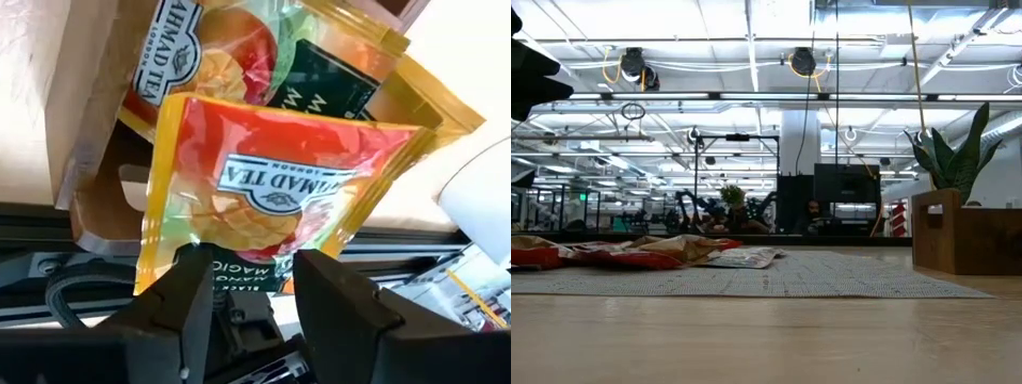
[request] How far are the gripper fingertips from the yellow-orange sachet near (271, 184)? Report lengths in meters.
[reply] 0.027 m
